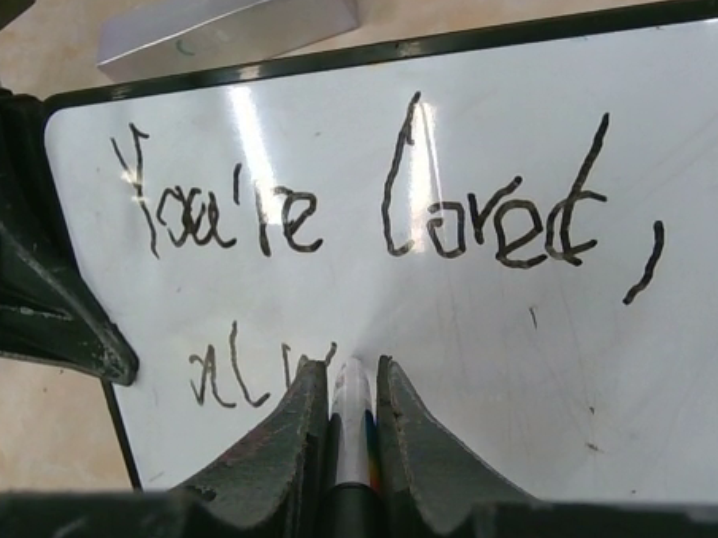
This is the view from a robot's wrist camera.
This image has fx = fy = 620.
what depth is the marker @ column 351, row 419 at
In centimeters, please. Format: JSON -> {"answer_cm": 11.7}
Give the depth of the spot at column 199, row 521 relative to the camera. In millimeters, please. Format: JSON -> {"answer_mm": 37}
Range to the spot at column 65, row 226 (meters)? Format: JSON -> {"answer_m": 0.258}
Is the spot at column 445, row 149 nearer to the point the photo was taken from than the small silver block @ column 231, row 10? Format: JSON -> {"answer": true}
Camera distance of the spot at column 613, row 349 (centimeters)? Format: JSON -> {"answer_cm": 18.2}
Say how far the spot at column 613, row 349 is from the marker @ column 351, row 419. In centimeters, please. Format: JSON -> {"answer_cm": 10.1}
